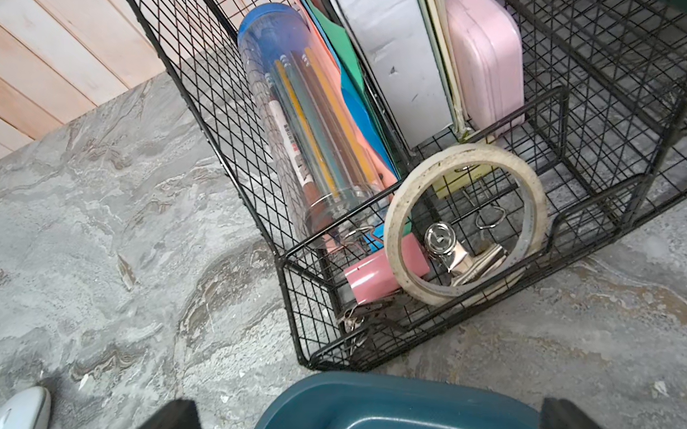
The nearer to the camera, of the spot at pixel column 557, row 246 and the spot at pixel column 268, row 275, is the spot at pixel column 557, row 246.
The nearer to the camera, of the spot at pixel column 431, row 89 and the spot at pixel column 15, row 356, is the spot at pixel column 431, row 89.
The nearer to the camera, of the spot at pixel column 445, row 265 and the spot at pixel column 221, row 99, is the spot at pixel column 445, row 265.
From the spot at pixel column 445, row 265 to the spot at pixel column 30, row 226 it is 528 millimetres.
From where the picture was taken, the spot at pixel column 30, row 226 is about 501 millimetres away.
